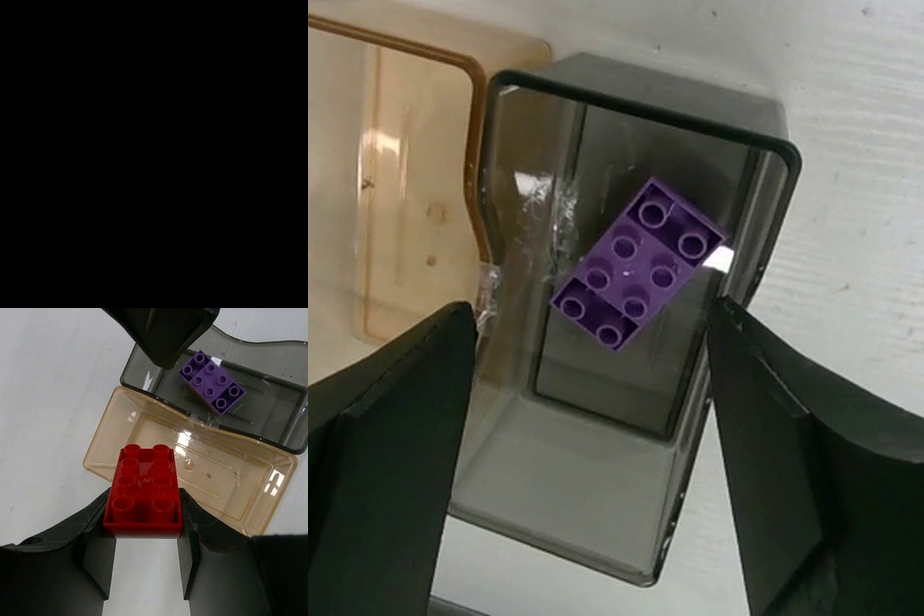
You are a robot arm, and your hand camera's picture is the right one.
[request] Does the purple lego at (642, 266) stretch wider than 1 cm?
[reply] yes
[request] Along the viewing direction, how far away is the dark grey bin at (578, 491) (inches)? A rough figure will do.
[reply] 10 in
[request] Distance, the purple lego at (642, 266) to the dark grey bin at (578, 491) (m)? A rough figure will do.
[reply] 0.09 m
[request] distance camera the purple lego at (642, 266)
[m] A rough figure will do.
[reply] 0.22 m
